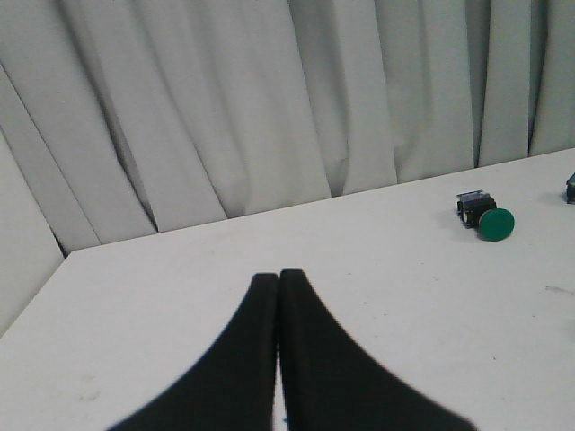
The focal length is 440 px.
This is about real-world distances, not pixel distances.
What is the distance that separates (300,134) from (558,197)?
1.145 ft

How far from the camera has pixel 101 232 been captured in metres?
0.70

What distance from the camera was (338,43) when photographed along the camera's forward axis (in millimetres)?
572

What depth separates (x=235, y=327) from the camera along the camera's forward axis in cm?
8.9

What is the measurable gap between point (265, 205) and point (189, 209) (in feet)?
0.39

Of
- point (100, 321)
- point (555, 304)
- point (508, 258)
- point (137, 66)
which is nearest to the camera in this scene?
point (555, 304)

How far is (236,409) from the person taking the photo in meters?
0.06

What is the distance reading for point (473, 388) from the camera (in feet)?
1.14

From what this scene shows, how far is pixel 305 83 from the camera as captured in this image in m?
0.61

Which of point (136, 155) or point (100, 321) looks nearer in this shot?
point (100, 321)

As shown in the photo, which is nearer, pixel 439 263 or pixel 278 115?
pixel 439 263

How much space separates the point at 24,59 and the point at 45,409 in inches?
16.62

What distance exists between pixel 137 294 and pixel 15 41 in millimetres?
355

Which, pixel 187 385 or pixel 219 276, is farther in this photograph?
pixel 219 276

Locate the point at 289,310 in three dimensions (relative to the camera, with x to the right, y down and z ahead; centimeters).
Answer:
(0.0, 2.5, 9.6)

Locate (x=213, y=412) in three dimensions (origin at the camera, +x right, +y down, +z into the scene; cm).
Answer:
(-1.1, 3.1, 6.2)

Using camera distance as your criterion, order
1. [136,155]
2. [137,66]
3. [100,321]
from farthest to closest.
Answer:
[136,155]
[137,66]
[100,321]

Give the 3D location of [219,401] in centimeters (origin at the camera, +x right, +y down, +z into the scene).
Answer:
(-1.0, 3.0, 6.5)

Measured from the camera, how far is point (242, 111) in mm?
616

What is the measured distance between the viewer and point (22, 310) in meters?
0.60

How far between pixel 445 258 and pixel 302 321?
458 millimetres

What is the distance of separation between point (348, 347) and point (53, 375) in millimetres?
478

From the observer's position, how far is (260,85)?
1.974 feet
